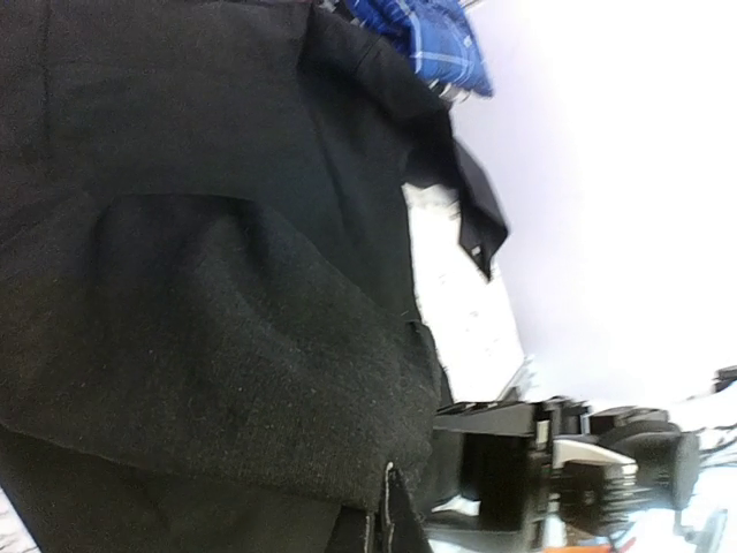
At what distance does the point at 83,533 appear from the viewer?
0.490ft

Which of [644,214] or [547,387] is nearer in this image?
[644,214]

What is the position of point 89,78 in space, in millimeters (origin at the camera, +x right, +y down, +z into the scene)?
(-209, -150, 202)

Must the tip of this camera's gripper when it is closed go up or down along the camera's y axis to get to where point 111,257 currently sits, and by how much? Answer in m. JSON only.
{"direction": "up", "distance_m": 0.069}

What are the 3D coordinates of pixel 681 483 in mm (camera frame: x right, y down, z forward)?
(203, 132, 179)

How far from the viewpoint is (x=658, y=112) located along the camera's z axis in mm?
495

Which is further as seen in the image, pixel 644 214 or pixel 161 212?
pixel 644 214

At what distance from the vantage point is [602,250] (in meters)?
0.610

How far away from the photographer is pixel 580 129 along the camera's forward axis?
589 millimetres

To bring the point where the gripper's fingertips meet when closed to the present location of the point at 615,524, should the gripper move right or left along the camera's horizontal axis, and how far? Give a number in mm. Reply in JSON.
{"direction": "right", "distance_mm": 108}

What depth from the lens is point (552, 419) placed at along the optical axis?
8.18 inches

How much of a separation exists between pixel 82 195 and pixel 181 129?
9.9 centimetres

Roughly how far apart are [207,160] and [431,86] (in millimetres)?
235

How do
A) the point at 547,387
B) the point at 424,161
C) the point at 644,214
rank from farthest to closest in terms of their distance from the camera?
the point at 547,387 > the point at 644,214 > the point at 424,161

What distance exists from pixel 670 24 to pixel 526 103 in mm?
326

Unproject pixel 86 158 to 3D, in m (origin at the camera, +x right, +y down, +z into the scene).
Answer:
(-0.194, -0.085, 0.203)

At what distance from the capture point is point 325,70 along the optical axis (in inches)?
14.55

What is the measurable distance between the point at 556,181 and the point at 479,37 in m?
0.333

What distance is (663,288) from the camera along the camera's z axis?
55.0cm

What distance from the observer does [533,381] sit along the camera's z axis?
2.356 feet

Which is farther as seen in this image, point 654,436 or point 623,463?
point 654,436

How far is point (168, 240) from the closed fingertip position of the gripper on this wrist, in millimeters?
184

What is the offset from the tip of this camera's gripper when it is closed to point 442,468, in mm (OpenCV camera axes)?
(75, 155, 310)

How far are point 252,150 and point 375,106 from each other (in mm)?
158

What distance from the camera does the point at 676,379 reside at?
0.552m

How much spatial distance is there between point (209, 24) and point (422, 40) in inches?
8.31

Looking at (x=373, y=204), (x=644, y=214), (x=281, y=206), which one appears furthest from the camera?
(x=644, y=214)
